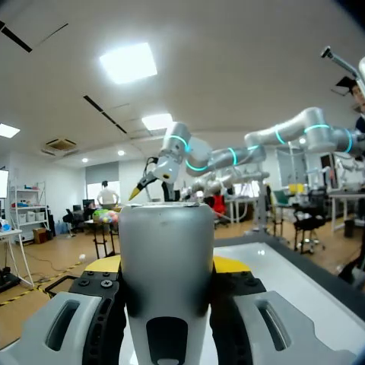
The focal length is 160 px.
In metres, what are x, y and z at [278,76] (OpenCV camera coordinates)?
(1.555, -1.667, 1.802)

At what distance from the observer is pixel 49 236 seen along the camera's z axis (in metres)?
3.122

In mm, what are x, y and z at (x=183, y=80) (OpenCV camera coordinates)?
(44, -1501, 2024)

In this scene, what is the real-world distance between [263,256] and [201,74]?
7.536ft

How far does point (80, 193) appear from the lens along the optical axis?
5058mm

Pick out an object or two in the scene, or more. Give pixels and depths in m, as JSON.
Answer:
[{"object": "inspection probe", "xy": [167, 252], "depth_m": 0.068}]

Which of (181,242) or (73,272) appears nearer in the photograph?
(181,242)

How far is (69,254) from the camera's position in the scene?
91.97 inches

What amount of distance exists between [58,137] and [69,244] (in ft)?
8.526

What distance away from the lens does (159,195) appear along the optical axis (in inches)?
188.31

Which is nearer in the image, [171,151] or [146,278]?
[146,278]

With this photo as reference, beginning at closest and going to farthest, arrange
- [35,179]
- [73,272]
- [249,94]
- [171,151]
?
[171,151] < [73,272] < [249,94] < [35,179]

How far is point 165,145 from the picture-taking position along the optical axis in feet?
1.990

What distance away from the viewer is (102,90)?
188.7 cm

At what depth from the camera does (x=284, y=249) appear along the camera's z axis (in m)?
0.496

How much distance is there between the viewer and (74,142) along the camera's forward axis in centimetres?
337.3

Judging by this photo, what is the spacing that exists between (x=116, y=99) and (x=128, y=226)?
2730 mm

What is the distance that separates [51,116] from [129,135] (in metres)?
1.998
